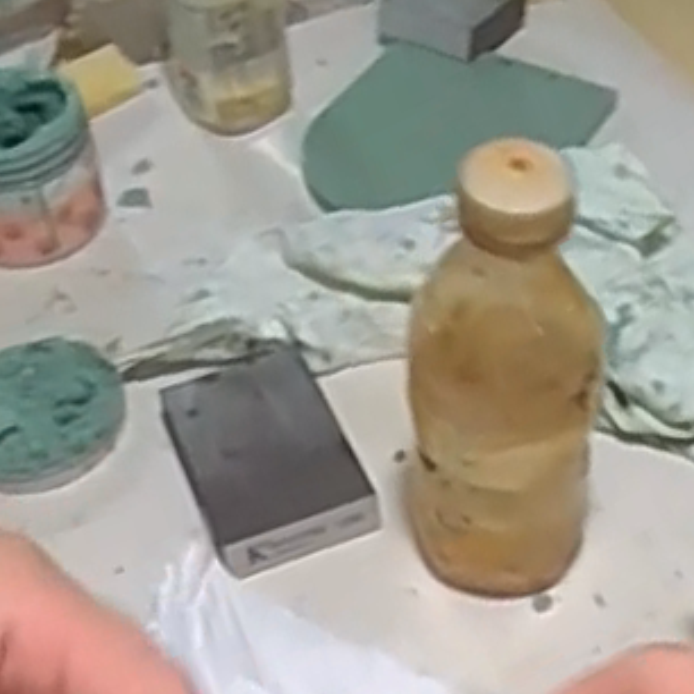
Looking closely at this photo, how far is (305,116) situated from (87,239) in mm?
158

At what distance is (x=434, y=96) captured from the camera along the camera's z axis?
832 mm

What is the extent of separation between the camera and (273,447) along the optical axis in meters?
0.620

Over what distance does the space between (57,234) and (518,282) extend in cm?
34.8

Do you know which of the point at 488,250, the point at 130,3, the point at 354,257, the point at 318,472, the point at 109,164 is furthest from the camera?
the point at 130,3

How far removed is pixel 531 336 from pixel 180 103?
41.6 centimetres

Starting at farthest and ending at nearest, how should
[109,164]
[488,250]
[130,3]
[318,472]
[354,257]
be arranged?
[130,3], [109,164], [354,257], [318,472], [488,250]

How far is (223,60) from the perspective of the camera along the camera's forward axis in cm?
83.5

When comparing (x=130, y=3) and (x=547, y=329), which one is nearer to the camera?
(x=547, y=329)

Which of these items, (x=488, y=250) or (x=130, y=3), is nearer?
(x=488, y=250)

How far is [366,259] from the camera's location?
718 mm

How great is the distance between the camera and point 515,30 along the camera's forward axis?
0.880 meters

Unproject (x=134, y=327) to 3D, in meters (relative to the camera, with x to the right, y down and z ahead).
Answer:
(-0.110, -0.011, 0.731)

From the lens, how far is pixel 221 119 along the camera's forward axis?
2.705 ft

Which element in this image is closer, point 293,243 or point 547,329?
point 547,329

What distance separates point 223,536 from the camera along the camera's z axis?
0.586m

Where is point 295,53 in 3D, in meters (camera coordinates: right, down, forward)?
(-0.032, -0.187, 0.869)

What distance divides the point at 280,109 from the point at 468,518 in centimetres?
37.4

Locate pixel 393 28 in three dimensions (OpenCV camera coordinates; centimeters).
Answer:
(3.0, -20.6, 87.6)

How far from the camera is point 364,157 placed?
82.7 centimetres

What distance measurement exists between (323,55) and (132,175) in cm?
15.1

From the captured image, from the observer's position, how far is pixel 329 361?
0.679 m

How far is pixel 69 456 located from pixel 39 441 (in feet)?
0.051
